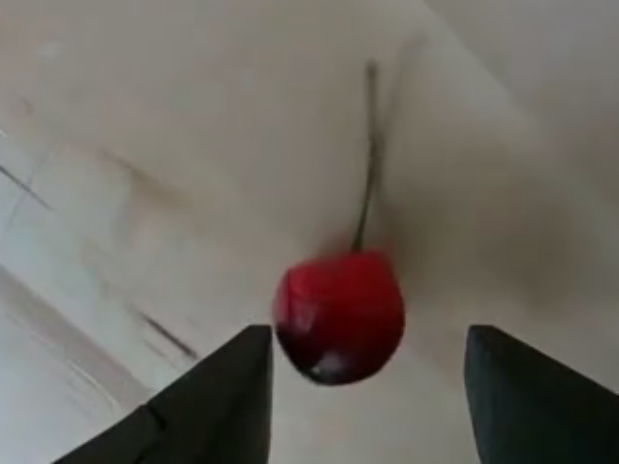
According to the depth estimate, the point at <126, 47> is 110 mm from the camera.
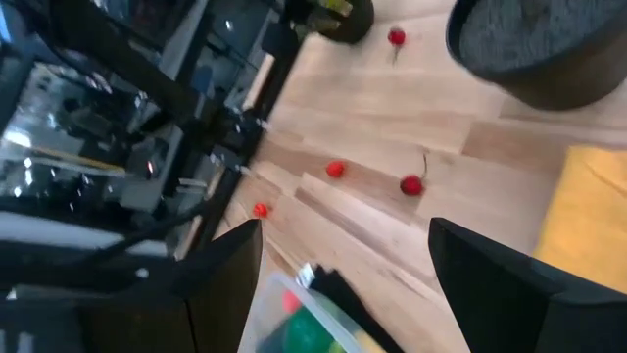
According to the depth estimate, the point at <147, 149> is 1172 mm from the camera.
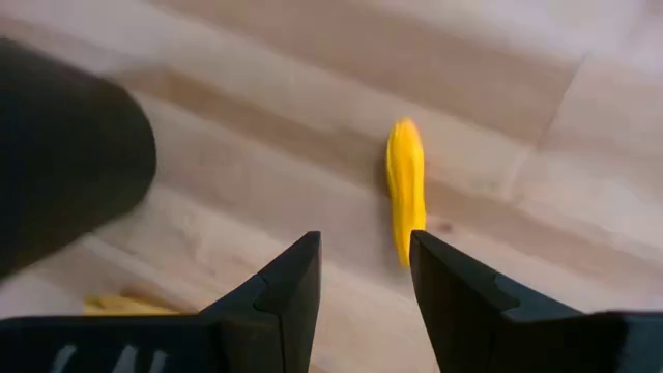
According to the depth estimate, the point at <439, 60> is 148 mm from the camera.
